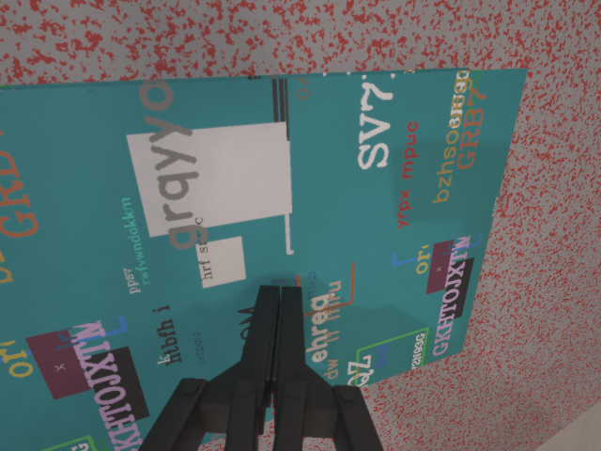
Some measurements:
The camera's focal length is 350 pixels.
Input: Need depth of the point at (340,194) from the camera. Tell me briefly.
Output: About 5.5 inches.
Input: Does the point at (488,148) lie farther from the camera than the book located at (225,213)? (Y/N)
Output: Y
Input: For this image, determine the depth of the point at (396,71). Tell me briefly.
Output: Depth: 6.5 inches.
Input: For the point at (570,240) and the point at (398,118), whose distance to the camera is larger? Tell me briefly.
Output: The point at (570,240).
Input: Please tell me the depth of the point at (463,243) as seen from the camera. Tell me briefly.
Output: The depth is 7.0 inches.
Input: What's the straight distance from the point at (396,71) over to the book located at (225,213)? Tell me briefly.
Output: I'd say 4.2 inches.
